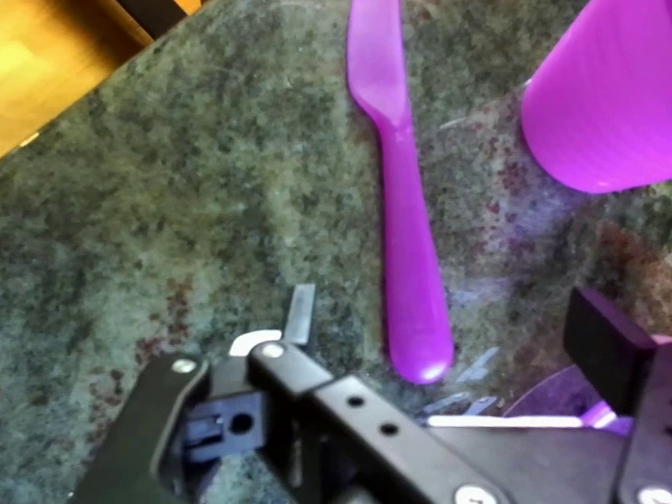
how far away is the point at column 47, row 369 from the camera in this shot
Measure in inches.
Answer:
6.2 in.
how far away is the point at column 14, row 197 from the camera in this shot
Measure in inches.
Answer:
6.5 in.
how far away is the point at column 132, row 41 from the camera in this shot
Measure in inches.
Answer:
43.7 in.
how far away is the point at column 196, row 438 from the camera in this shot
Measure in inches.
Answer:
4.1 in.
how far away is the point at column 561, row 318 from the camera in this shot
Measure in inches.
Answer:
7.5 in.
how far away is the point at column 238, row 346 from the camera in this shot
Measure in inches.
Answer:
6.6 in.
